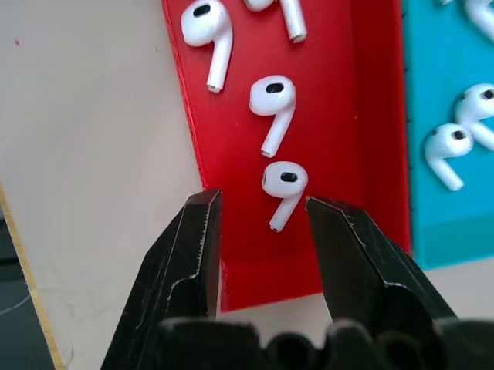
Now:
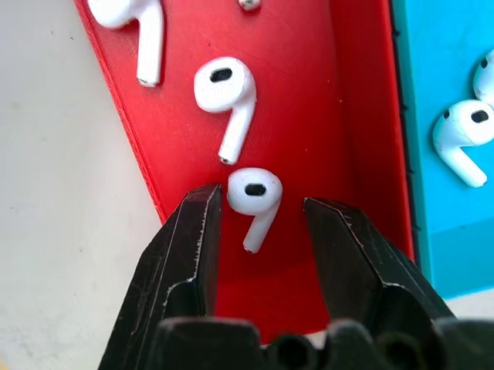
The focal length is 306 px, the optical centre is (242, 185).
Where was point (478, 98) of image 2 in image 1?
[457, 122]
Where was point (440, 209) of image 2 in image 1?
[427, 208]
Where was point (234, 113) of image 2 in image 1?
[277, 118]
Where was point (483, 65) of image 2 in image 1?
[462, 99]
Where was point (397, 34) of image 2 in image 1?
[406, 70]
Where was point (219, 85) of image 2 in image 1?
[272, 95]
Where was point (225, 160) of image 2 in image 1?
[266, 153]
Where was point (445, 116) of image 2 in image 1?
[434, 134]
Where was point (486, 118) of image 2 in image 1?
[463, 137]
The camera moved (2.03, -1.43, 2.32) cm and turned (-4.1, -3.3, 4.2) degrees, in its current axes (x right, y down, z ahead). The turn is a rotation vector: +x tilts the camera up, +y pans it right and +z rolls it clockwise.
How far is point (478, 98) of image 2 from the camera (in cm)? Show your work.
In image 1: (457, 122)
Lens distortion: small
With the camera's turn undone = (457, 122) rotated by (4.1, 3.3, -4.2) degrees = (483, 78)
Shift in y = 78 - 98 = -20 px
Pixels from centre = 78 - 185 = -107 px
Depth = (focal length * move down - pixels from centre * move ahead) / shift = (306 * (-1.43) - (-107) * 2.32) / (-20) = (-437.58 - (-248.24)) / (-20) = -189.34 / (-20) = 9.5 cm
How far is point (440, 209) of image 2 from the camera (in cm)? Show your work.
In image 1: (427, 208)
Lens distortion: small
With the camera's turn undone = (427, 208) rotated by (4.1, 3.3, -4.2) degrees = (452, 172)
Shift in y = 172 - 209 = -37 px
Pixels from centre = 172 - 185 = -13 px
Depth = (focal length * move down - pixels from centre * move ahead) / shift = (306 * (-1.43) - (-13) * 2.32) / (-37) = (-437.58 - (-30.16)) / (-37) = -407.42 / (-37) = 11.0 cm
